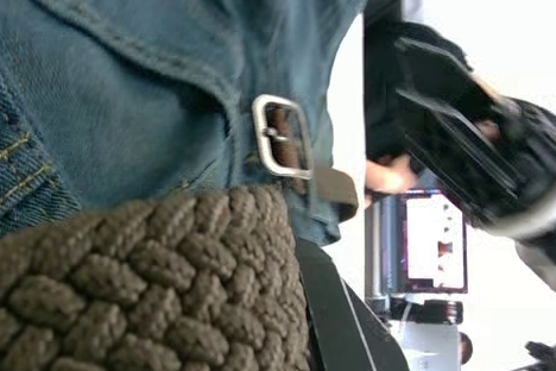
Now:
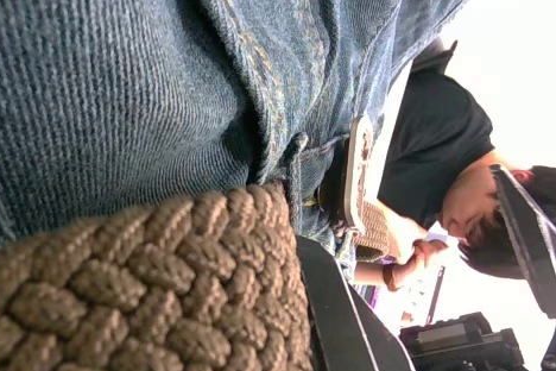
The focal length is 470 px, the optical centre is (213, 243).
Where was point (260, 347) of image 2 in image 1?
moved
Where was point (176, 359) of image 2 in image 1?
moved
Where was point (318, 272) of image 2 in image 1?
on the gripper
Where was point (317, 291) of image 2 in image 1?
on the gripper
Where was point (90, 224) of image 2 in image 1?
on the gripper
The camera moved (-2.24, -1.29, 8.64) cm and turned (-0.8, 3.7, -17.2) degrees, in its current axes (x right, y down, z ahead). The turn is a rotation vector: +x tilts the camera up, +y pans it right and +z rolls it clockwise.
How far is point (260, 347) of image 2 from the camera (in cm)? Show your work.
Same point in image 1: it moved, so can't triangulate
Estimated depth ~ 6.0 cm
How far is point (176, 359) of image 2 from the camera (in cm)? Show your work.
Same point in image 1: it moved, so can't triangulate
Estimated depth ~ 5.7 cm
